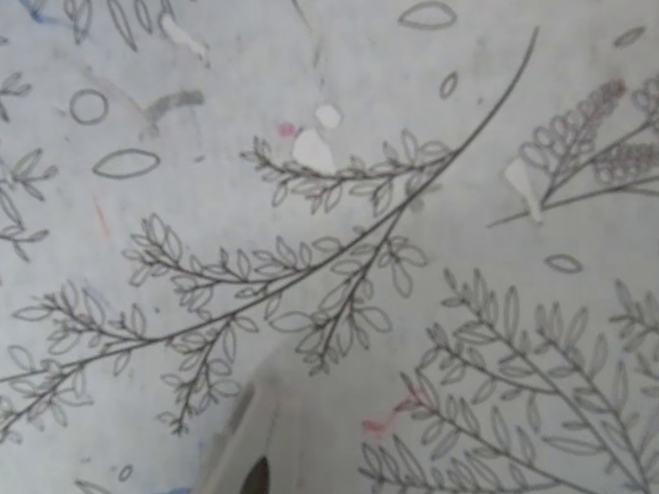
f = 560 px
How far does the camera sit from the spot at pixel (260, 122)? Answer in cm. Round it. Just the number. 10
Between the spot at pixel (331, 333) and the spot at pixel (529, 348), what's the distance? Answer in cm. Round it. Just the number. 3
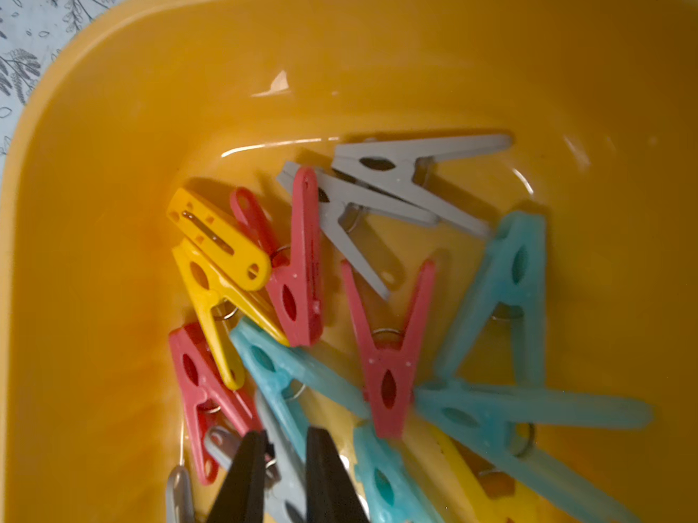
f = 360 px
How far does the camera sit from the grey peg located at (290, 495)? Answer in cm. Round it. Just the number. 13
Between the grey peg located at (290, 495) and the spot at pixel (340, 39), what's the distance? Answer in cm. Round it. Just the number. 14
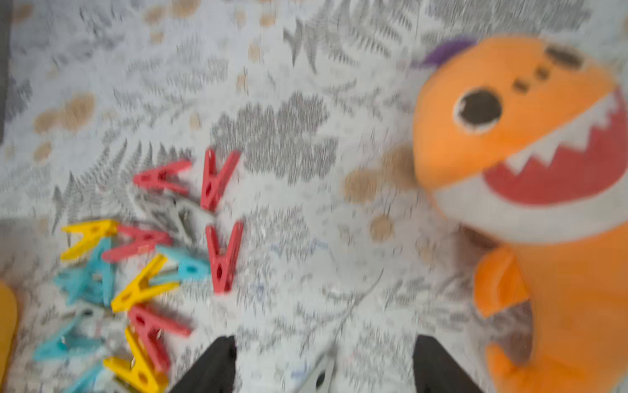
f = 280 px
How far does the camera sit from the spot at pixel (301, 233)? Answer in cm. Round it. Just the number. 24
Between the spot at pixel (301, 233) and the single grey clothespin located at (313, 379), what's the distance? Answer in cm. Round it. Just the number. 10
